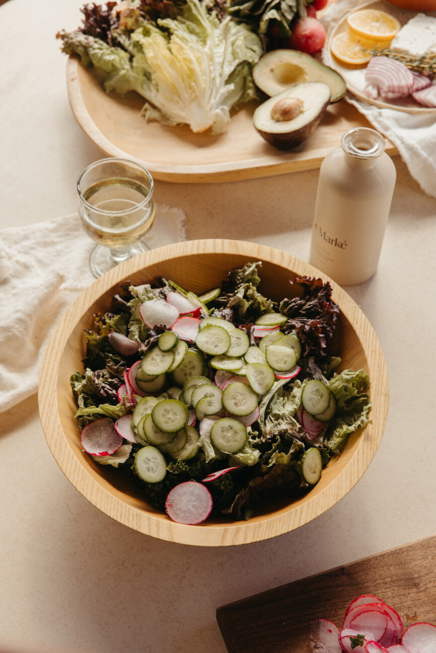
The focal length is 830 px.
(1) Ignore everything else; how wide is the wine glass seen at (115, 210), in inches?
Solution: The wine glass seen at (115, 210) is approximately 2.9 inches in width.
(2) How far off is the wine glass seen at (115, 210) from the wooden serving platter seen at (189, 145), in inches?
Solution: The straight-line distance between the wooden serving platter seen at (189, 145) and the wine glass seen at (115, 210) is 5.8 inches.
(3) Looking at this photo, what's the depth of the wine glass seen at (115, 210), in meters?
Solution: The distance between the lens and the wine glass seen at (115, 210) is 0.820 meters.
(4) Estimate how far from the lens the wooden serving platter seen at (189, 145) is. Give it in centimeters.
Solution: From the lens, the wooden serving platter seen at (189, 145) is about 91.8 centimeters away.
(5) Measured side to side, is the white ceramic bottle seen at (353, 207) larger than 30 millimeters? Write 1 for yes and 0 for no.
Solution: 1
